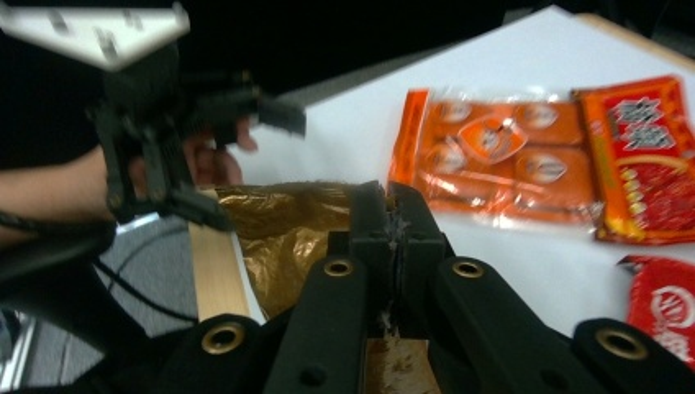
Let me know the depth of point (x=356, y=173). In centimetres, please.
Roughly 36.8 cm
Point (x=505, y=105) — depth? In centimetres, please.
Roughly 35.9 cm
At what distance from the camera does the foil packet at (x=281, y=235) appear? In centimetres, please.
Roughly 11.1 cm
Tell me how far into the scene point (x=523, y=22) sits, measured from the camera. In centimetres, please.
Roughly 47.7 cm
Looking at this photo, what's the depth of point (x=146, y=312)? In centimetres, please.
Roughly 105.5 cm
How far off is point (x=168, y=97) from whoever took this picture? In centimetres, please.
Roughly 24.7 cm
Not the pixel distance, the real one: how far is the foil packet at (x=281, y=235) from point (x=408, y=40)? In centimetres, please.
Roughly 127.0 cm
